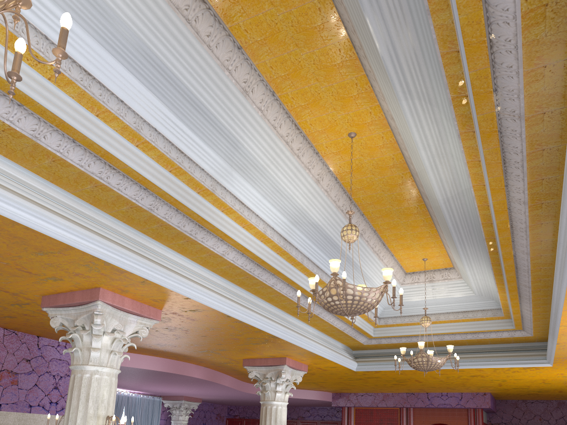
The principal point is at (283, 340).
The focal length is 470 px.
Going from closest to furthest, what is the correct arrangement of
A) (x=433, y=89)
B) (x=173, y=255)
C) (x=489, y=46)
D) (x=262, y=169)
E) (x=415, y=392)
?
(x=489, y=46), (x=433, y=89), (x=262, y=169), (x=173, y=255), (x=415, y=392)

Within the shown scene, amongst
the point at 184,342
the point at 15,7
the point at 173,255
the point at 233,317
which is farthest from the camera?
the point at 184,342

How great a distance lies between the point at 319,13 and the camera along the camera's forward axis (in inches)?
149

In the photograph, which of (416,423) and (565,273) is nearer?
(565,273)

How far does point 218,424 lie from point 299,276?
14166 mm

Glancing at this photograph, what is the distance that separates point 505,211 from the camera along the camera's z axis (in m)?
4.66

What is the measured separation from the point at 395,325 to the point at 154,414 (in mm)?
9968

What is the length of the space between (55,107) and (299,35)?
2.07 metres

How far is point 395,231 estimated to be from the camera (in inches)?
298

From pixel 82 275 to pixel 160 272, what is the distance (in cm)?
84

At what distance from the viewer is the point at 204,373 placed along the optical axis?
1157 cm

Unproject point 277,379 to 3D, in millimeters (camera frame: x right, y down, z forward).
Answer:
(-121, 835, 9902)

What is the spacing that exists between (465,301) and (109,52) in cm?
767

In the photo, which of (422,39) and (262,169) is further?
(262,169)

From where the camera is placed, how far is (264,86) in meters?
4.54

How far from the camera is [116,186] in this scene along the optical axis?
438 cm

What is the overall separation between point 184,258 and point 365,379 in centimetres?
763

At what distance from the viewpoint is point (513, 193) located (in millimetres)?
4255

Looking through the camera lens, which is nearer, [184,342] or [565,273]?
[565,273]

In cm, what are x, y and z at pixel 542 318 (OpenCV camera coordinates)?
(435, -36, 797)

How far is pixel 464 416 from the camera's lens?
1451 cm

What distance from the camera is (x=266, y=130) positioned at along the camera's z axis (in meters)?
4.84

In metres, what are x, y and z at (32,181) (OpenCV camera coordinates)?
(-2.23, -1.42, 4.23)
